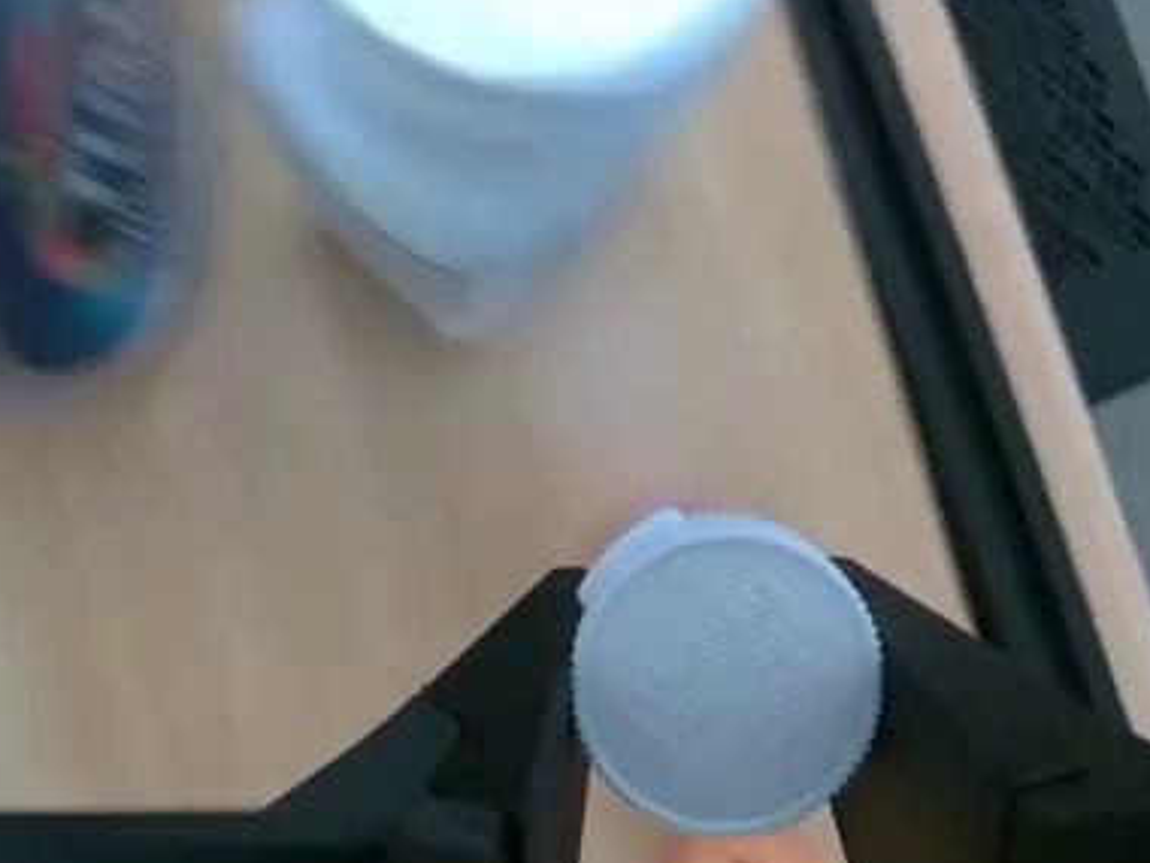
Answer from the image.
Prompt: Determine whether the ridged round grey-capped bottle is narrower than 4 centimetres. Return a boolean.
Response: true

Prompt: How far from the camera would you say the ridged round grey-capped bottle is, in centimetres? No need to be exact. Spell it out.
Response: eight centimetres

